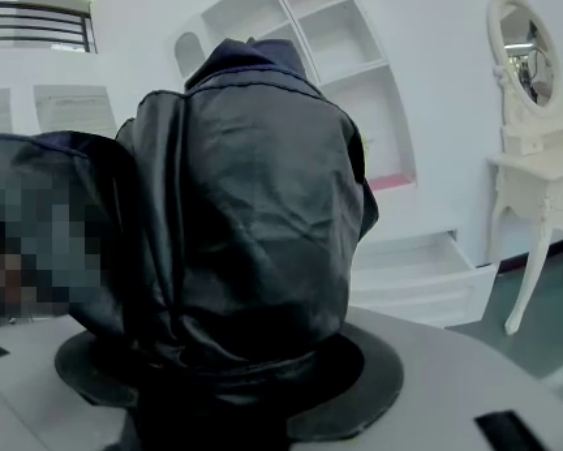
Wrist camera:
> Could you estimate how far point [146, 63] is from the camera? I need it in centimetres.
100.4 cm
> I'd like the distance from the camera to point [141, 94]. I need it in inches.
44.8 in
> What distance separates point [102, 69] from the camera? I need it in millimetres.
1083 mm
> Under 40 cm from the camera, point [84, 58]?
no
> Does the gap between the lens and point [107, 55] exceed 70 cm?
yes
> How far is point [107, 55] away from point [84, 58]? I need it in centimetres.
25.4 cm
